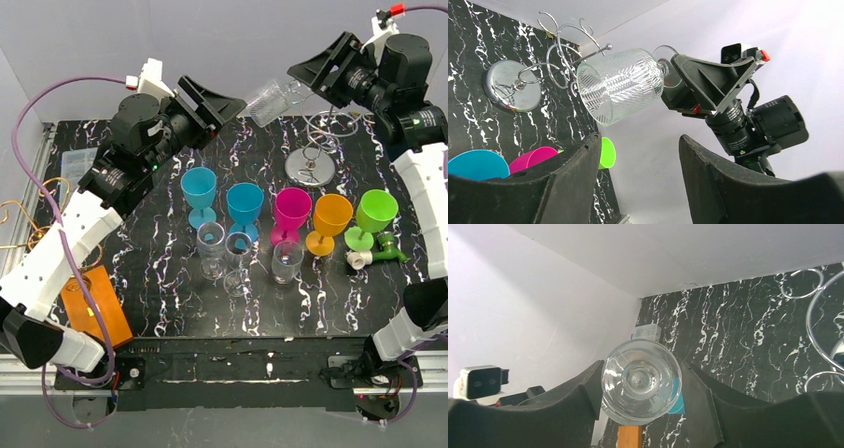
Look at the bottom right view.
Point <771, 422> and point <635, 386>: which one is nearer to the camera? point <771, 422>
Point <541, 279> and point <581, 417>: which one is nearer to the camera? point <581, 417>
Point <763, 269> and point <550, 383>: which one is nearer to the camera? point <763, 269>
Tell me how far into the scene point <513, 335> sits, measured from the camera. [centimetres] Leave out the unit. 71.5
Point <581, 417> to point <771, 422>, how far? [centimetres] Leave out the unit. 7.2
